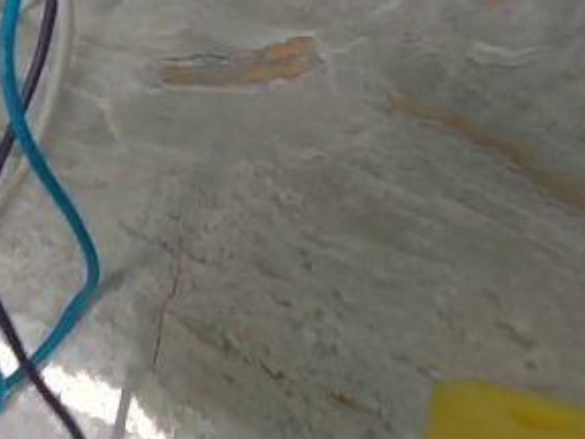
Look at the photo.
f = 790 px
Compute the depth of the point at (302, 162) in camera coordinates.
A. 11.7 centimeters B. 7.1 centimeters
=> A
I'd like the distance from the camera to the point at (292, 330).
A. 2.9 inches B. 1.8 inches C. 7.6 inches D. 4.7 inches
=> D
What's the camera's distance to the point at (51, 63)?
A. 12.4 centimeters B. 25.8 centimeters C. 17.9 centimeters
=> A
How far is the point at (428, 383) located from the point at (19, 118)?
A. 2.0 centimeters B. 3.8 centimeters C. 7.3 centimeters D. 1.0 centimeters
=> C
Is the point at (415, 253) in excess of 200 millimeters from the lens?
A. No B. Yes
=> A
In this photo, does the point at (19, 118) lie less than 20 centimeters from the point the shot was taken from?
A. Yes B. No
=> A
